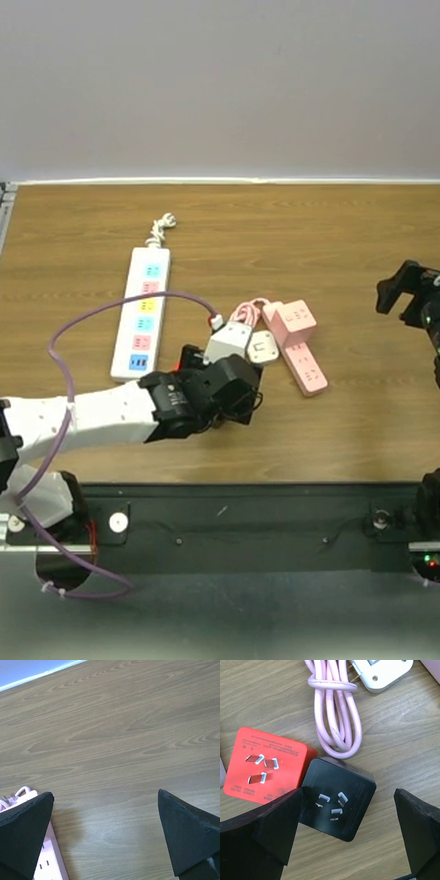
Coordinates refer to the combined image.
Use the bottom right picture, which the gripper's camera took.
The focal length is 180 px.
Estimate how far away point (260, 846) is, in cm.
8.5
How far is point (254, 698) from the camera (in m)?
0.20
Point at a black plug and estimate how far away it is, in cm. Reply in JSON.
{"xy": [337, 804], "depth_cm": 14.5}
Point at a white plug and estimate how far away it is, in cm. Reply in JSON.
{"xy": [384, 674], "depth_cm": 18.4}
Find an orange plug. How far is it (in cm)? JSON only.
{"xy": [265, 770], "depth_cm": 14.3}
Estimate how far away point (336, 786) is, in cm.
14.4
